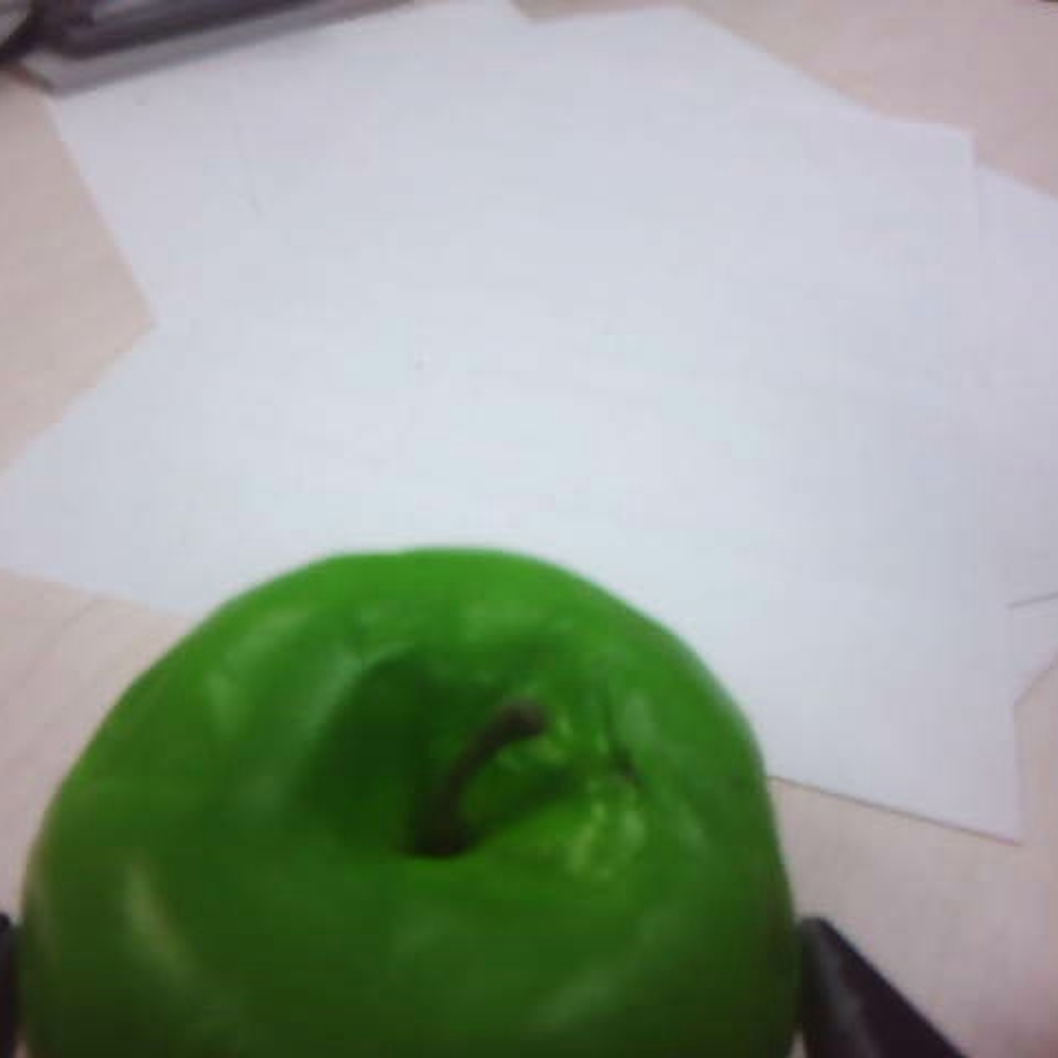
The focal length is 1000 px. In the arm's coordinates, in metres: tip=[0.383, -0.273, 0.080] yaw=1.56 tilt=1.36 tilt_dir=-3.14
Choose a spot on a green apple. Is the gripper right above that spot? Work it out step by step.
Green apple: pixel (411, 827)
Where the gripper would land: (406, 932)
Error right in the picture ~ 0.000 m
Error up in the picture ~ 0.007 m
Picture right, in the arm's axes = (cos(yaw), sin(yaw)) = (cos(1.56), sin(1.56)) = (0.011, 1.000)
Picture up, in the arm's axes = (-sin(yaw), cos(yaw)) = (-1.000, 0.011)
Move = error right * picture right + error up * picture up = 0.000 * (0.011, 1.000) + 0.007 * (-1.000, 0.011) = (-0.007, 0.000) m
Goal = tip + move = (0.383, -0.273) + (-0.007, 0.000) = (0.376, -0.273) m
Distance to move = sqrt((-0.007)**2 + 0.000**2) = 0.007 m
Lined up (within 0.02 m)? 0.007 < 0.02, so yes
